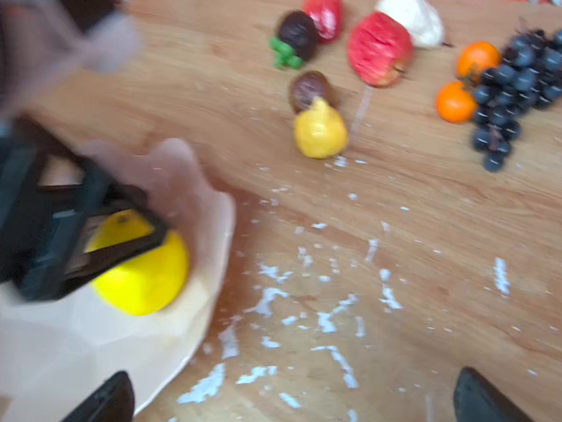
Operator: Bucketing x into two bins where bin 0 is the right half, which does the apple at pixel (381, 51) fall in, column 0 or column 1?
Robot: column 0
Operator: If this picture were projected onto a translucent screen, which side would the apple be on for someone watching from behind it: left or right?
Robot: left
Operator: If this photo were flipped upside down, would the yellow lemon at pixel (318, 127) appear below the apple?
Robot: no
